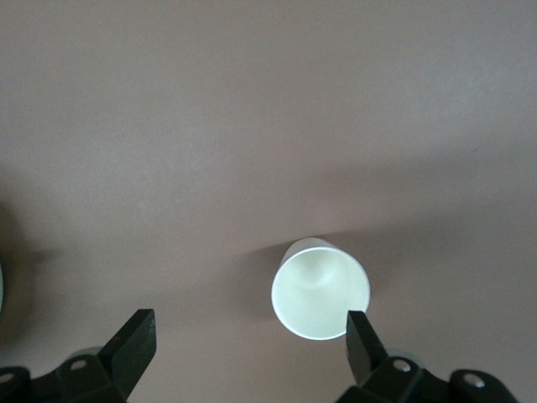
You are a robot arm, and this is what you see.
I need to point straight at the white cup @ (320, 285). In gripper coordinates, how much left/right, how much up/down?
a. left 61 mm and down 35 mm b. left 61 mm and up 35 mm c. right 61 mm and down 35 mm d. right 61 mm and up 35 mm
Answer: c. right 61 mm and down 35 mm
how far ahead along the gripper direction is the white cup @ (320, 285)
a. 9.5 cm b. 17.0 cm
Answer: b. 17.0 cm
